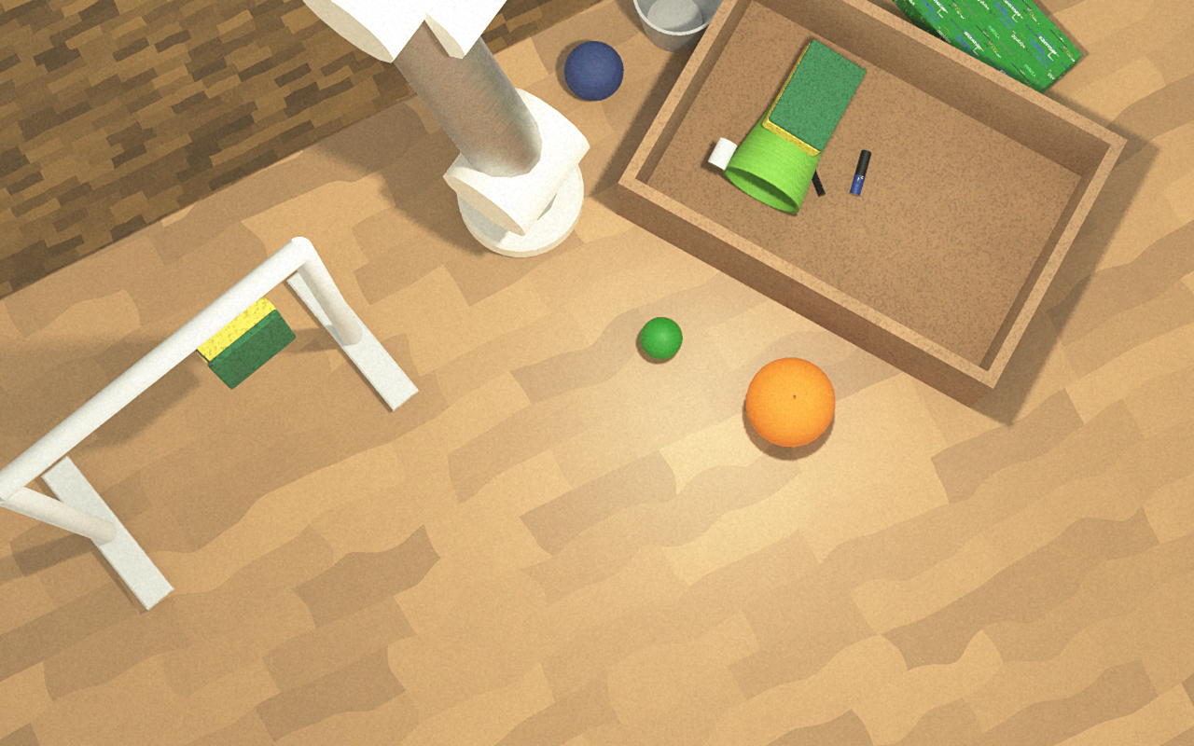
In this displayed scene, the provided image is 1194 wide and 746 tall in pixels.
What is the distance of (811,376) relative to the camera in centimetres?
195.2

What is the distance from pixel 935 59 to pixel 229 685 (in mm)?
865

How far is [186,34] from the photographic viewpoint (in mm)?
3047

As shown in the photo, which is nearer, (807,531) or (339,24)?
(339,24)

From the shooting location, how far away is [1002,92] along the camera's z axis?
1958mm

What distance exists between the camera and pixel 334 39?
3.047 m

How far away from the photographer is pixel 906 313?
2029 mm

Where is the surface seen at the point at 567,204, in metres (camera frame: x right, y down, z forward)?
(-0.027, -0.157, 2.012)

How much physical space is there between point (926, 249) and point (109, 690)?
0.865 meters

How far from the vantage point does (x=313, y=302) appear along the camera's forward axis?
2.019 m

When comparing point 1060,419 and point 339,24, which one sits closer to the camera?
point 339,24

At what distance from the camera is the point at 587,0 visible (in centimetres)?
305.7

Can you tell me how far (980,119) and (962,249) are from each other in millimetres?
127

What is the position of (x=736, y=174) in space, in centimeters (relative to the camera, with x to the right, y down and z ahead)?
(13.2, -18.7, 202.9)

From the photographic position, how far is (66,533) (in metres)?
1.996

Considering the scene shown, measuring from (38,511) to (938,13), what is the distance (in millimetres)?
950
